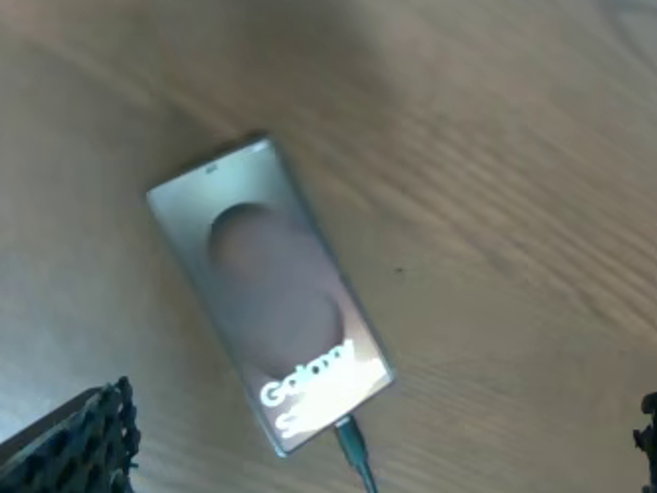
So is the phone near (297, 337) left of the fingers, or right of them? Hmm, left.
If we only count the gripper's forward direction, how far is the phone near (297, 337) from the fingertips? The phone near (297, 337) is 21.6 cm ahead.
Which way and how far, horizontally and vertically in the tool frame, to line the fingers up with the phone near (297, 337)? Go 6.0 cm left and 15.2 cm down.
